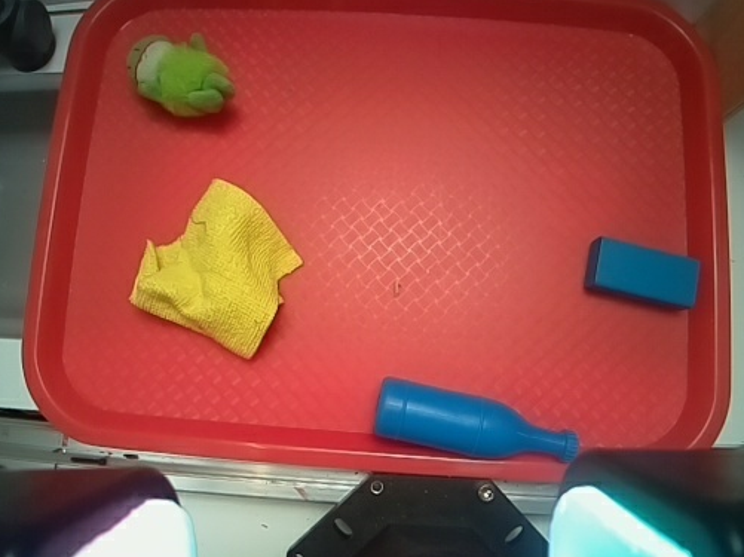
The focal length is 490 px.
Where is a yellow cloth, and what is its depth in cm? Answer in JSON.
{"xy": [216, 265], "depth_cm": 29.6}
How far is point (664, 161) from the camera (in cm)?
31.1
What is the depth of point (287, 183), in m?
0.313
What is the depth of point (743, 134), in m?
0.322
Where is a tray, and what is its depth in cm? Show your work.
Position in the image: (49, 389)
Edges: (42, 200), (725, 245)
Apparent size = sqrt((725 - 42)^2 + (245 - 200)^2) = 684 px
True size ≈ 42.7 cm
Depth = focal length * true size / apparent size = 490 * 42.7 / 684 = 30.6 cm
